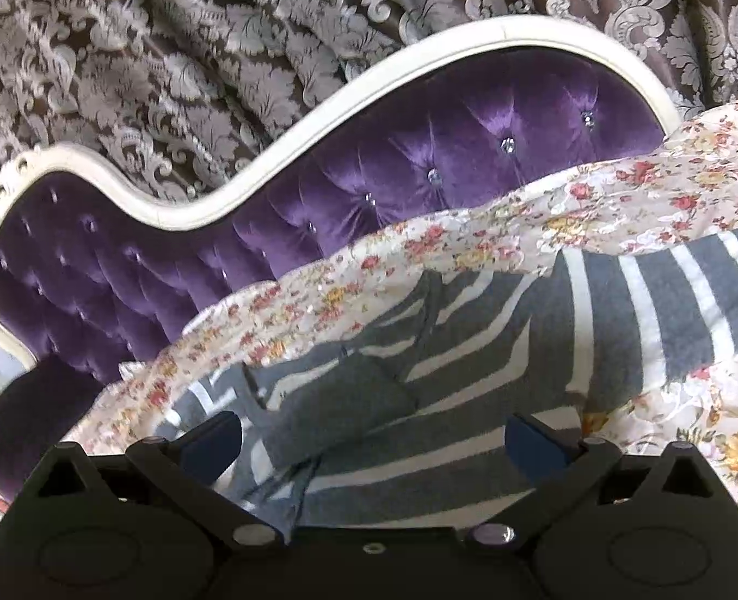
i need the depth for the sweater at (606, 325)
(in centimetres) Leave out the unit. 20.1
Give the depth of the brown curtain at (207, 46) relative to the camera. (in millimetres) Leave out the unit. 438
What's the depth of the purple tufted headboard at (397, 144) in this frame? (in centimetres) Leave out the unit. 44.1
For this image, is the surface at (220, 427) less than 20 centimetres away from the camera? Yes
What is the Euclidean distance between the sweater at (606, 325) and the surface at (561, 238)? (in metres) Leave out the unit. 0.127
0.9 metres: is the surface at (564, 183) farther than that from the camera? No
